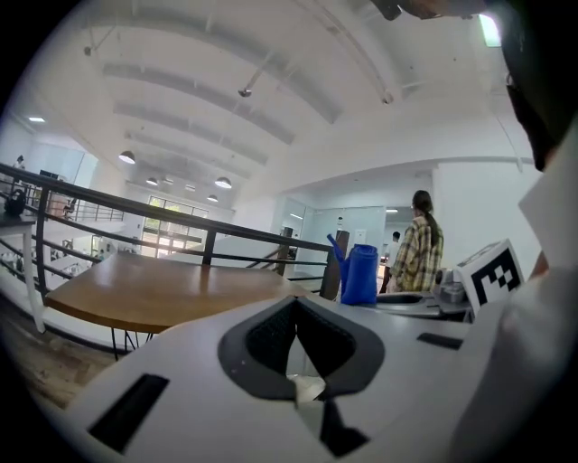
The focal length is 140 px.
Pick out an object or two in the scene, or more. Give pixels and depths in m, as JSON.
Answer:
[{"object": "blue cloth", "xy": [358, 275], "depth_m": 0.133}]

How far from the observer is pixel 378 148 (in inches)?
62.59

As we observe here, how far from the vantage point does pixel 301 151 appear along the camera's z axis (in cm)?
307.1

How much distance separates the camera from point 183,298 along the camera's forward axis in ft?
1.153

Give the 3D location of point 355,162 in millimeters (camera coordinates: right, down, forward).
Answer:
(978, -1058, 1875)

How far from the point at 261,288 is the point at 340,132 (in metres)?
2.875

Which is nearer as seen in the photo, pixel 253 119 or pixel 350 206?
pixel 253 119

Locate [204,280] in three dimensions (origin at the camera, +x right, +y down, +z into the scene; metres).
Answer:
(-0.404, 0.232, 0.545)

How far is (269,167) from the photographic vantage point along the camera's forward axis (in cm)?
428.4

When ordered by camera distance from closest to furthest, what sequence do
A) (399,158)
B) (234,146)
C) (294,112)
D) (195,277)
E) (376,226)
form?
(195,277), (399,158), (294,112), (376,226), (234,146)

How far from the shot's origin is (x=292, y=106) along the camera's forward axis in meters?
2.330

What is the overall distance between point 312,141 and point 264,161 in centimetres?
233.0

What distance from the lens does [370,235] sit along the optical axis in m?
3.373

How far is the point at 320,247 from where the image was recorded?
1566mm

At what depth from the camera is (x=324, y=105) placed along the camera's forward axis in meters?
2.136

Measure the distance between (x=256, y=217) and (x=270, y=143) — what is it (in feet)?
8.100

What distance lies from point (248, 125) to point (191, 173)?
12.810 feet

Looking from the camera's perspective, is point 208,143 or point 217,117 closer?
point 217,117
